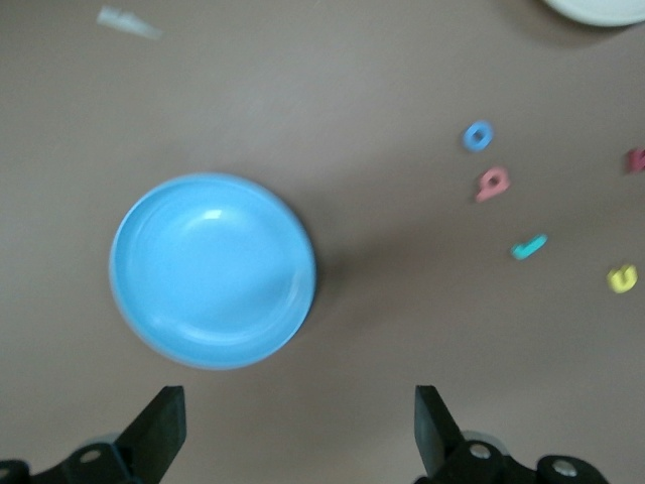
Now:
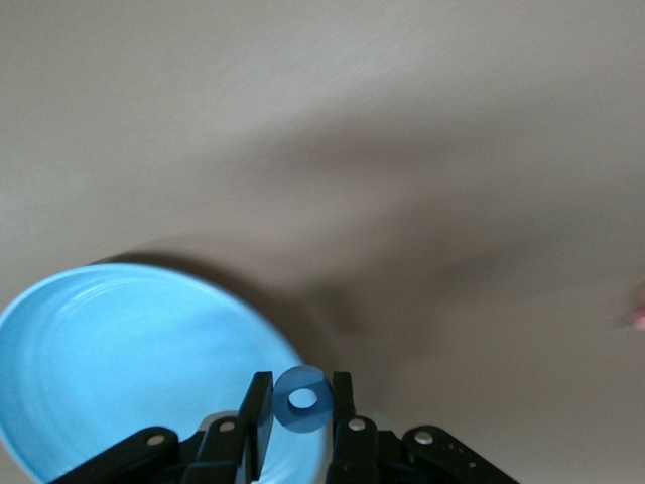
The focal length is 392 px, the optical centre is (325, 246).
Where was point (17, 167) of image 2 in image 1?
[135, 127]
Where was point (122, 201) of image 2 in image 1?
[197, 143]
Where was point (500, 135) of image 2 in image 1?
[399, 95]
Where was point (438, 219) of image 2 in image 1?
[373, 142]
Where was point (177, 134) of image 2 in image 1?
[230, 103]
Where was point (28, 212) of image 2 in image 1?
[140, 153]
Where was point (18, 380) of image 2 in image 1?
[130, 260]
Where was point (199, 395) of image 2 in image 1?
[242, 262]
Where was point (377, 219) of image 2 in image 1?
[340, 144]
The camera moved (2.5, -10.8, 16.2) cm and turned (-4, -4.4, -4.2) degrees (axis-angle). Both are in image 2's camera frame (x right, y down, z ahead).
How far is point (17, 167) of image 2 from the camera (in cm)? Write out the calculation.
In image 1: (135, 127)
Lens distortion: small
Corrected for the turn = (135, 127) rotated by (4, 4.4, 4.2) degrees = (177, 88)
Disparity in x = 177 - 17 = 160 px
Pixels from centre = 177 - 325 = -148 px
Depth = (focal length * move right - pixels from centre * move ahead) / disparity = (392 * 2.5 - (-148) * 16.2) / 160 = (980 - (-2397.6)) / 160 = 3377.6 / 160 = 21.1 cm
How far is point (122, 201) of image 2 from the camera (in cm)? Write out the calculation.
In image 1: (197, 143)
Lens distortion: small
Corrected for the turn = (197, 143) rotated by (4, 4.4, 4.2) degrees = (236, 108)
Disparity in x = 236 - 122 = 114 px
Pixels from centre = 236 - 325 = -89 px
Depth = (focal length * move right - pixels from centre * move ahead) / disparity = (392 * 2.5 - (-89) * 16.2) / 114 = (980 - (-1441.8)) / 114 = 2421.8 / 114 = 21.2 cm
